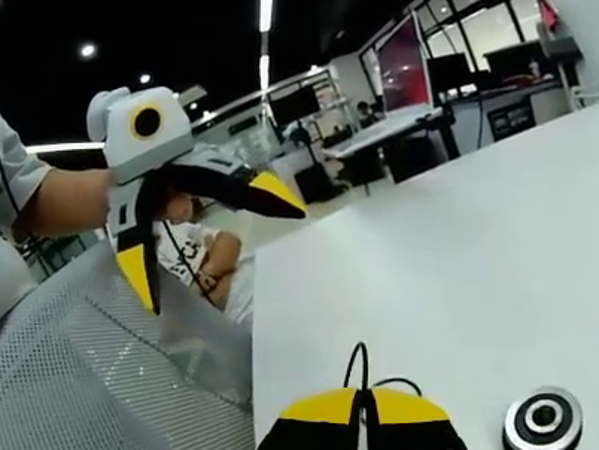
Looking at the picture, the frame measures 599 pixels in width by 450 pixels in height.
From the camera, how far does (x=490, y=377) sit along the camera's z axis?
153mm

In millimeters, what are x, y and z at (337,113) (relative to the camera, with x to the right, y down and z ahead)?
(497, -1580, 4266)

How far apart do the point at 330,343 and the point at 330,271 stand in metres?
0.138

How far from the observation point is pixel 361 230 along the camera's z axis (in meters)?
0.480

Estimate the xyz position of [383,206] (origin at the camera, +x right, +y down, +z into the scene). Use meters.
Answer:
(0.147, -0.033, 0.540)

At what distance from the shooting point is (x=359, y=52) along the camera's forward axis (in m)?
4.455

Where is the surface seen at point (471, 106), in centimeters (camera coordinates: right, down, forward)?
(104.0, -75.9, 165.0)

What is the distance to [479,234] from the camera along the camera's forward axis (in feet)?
1.016

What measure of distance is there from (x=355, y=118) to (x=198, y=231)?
377.0cm

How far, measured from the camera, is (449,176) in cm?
53.3

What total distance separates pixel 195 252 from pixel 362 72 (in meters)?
4.575

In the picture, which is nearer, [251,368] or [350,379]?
[350,379]

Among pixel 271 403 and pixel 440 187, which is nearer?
pixel 271 403

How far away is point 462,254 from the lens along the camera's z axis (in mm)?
293

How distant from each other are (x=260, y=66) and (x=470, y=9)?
299.2 centimetres

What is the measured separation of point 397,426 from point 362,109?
4.599 metres

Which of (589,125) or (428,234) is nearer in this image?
(428,234)

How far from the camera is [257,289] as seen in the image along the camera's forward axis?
448mm

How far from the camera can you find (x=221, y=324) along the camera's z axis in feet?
1.104

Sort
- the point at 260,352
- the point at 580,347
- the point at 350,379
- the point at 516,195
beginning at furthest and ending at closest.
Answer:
the point at 516,195, the point at 260,352, the point at 350,379, the point at 580,347

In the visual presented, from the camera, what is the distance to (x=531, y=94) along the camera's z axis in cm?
154.1

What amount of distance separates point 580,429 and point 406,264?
257 mm

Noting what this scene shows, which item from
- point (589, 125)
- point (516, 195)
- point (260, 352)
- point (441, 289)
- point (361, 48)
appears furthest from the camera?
point (361, 48)
